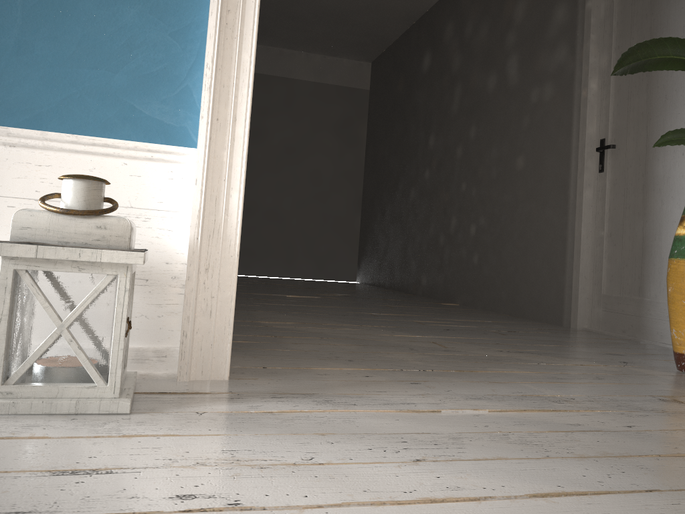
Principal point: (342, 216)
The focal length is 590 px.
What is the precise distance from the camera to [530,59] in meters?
4.30

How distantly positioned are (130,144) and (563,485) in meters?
1.22

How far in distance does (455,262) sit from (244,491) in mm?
4465

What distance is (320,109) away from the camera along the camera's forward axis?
7.90m

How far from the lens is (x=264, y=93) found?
771 centimetres

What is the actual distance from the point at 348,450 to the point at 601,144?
10.4 ft

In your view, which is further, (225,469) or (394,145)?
(394,145)

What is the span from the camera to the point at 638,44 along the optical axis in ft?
5.81

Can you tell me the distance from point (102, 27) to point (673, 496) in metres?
1.59

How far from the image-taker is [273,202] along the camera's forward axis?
7676 millimetres

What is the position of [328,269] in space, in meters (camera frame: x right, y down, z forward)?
(-0.19, 0.70, 7.83)

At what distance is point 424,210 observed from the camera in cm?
591

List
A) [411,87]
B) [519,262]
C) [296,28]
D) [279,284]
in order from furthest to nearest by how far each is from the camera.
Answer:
[296,28] > [411,87] > [279,284] > [519,262]

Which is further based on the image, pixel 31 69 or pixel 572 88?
pixel 572 88

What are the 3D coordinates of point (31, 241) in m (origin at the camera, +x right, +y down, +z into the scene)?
(-0.60, 0.05, 1.14)

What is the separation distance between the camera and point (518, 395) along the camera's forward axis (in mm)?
1612

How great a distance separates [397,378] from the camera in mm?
1722

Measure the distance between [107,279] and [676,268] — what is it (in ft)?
6.54

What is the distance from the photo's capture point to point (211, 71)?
1536mm

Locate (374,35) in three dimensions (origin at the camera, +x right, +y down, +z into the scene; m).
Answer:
(0.38, -2.17, 7.09)

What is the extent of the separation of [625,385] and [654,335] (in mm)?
1464

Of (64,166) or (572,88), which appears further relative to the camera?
(572,88)

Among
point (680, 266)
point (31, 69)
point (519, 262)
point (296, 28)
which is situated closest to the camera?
point (31, 69)
